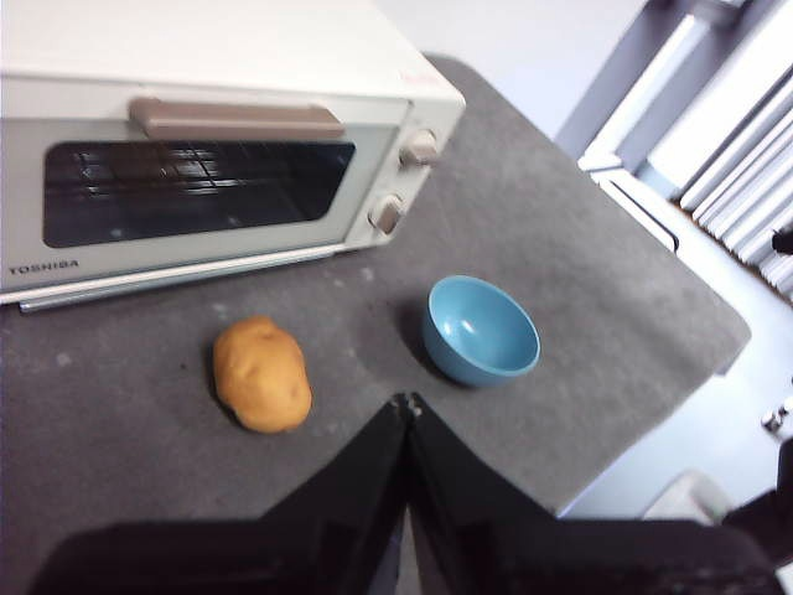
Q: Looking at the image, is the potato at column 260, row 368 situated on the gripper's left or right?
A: Left
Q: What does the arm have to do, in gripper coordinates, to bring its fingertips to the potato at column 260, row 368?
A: 10.4cm left, 11.6cm down and 25.3cm forward
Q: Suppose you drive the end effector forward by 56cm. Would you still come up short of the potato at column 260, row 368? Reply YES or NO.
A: NO
